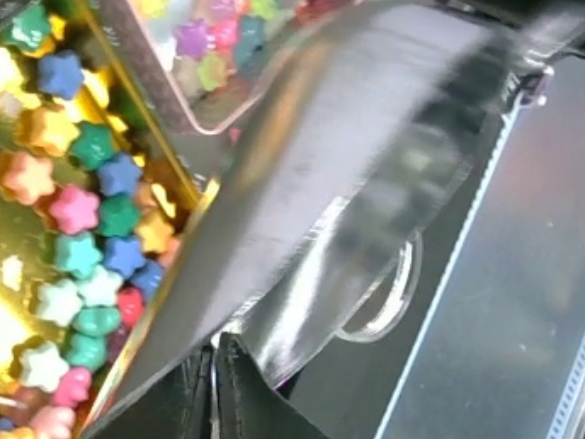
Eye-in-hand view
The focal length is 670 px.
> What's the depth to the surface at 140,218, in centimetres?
33.7 centimetres
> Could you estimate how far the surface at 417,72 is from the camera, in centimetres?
11.8 centimetres
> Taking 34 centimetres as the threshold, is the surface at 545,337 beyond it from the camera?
yes
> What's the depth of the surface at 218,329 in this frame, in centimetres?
10.7 centimetres
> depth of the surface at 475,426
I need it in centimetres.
66.7 centimetres
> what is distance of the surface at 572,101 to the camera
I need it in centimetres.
73.1 centimetres
